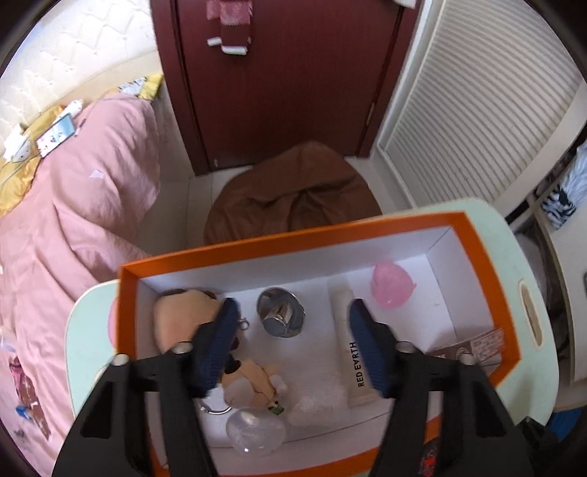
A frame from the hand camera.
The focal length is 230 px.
Give your best guess for how wide the item seen at (280, 312) is. -> 2.7 cm
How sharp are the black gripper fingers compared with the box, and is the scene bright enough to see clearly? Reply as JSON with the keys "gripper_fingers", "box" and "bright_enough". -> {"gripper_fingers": "blurry", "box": "fairly sharp", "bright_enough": true}
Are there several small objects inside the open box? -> Yes, there are several.
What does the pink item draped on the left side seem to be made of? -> It seems to be made of soft fabric.
Camera distance of the item seen at (180, 315)? -> 12.5 cm
